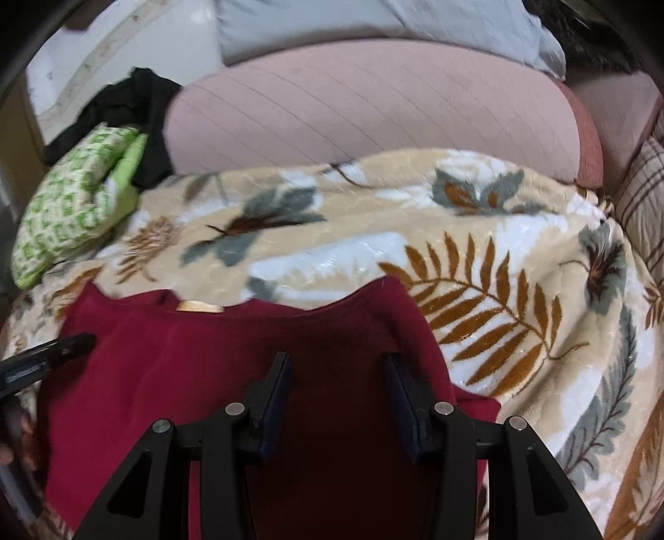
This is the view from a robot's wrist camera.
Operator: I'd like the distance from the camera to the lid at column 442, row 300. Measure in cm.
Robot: not in view
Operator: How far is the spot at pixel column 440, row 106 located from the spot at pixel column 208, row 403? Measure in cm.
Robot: 34.5
